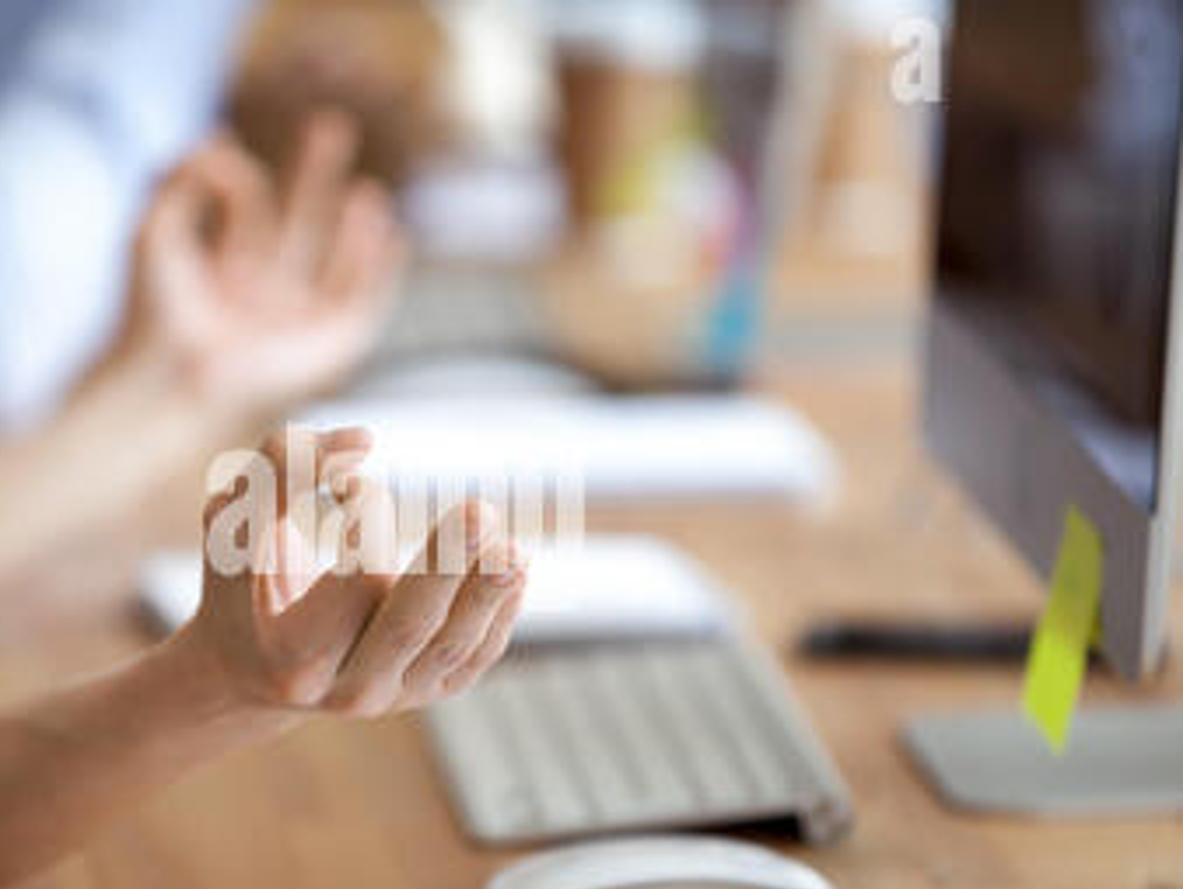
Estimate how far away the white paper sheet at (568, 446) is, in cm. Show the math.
Endpoints: (300, 423), (825, 440)
True size: about 23.3 cm
Size in pixels = sqrt((825 - 300)^2 + (440 - 423)^2) = 525 px
Focal length: about 4580 px
Depth = focal length * true size / size in pixels = 4580 * 23.3 / 525 = 203.3 cm
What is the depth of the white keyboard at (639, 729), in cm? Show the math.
Endpoints: (431, 745), (818, 740)
True size: about 13.5 cm
Size in pixels = sqrt((818 - 431)^2 + (745 - 740)^2) = 387 px
Depth = focal length * true size / size in pixels = 4580 * 13.5 / 387 = 159.8 cm
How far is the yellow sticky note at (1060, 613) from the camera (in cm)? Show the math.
Endpoints: (1094, 523), (1040, 736)
True size: about 7.2 cm
Size in pixels = sqrt((1094 - 1040)^2 + (736 - 523)^2) = 220 px
Depth = focal length * true size / size in pixels = 4580 * 7.2 / 220 = 149.9 cm
